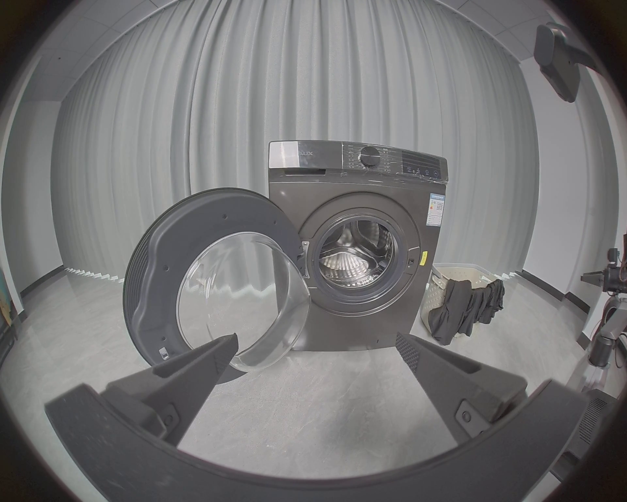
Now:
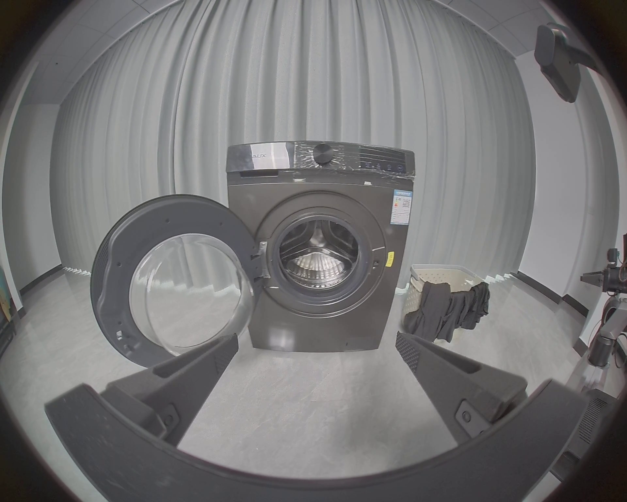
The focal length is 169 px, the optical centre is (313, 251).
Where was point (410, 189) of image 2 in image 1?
[443, 193]
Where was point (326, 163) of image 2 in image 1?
[373, 166]
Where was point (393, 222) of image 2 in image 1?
[428, 223]
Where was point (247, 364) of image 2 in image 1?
[278, 366]
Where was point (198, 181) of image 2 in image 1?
[215, 179]
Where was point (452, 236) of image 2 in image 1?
[464, 235]
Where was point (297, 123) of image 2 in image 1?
[320, 122]
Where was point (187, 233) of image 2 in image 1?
[244, 231]
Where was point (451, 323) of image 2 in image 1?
[471, 318]
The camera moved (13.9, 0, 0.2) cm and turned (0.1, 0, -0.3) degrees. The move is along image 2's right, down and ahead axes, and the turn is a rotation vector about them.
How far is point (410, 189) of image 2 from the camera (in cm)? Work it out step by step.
Same point in image 1: (443, 193)
Lens distortion: too large to triangulate
Depth by eye ≈ 47.7 cm
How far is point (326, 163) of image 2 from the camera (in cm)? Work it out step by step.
Same point in image 1: (373, 166)
Lens distortion: too large to triangulate
Depth by eye ≈ 45.0 cm
